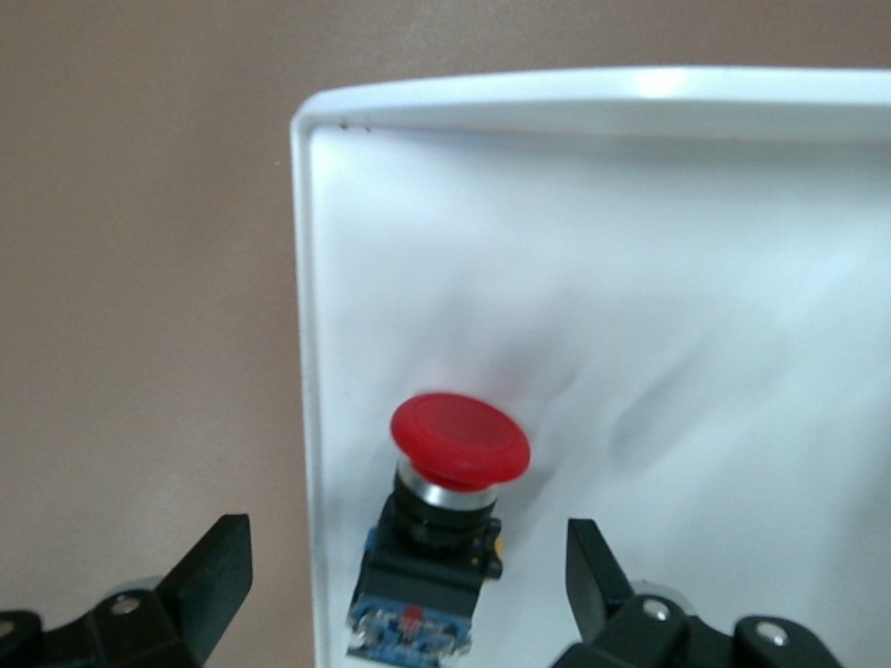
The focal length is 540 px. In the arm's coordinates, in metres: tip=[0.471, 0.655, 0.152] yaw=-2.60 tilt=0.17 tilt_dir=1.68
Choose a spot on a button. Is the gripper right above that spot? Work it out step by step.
Button: at (443, 529)
Where the gripper would land: (413, 532)
Gap right in the image ≈ 0.010 m
Gap up in the image ≈ 0.009 m
Image right, in the arm's axes = (cos(yaw), sin(yaw)) = (cos(-2.60), sin(-2.60)) = (-0.857, -0.516)
Image up, in the arm's axes = (-sin(yaw), cos(yaw)) = (0.516, -0.857)
Move = gap right × image right + gap up × image up = 0.010 × (-0.857, -0.516) + 0.009 × (0.516, -0.857) = (-0.004, -0.013) m
Target = tip + move = (0.471, 0.655) + (-0.004, -0.013) = (0.467, 0.642) m
Length of the move = √((-0.004)² + (-0.013)²) = 0.014 m
Lined up (within 0.02 m)? 0.014 < 0.02, so yes
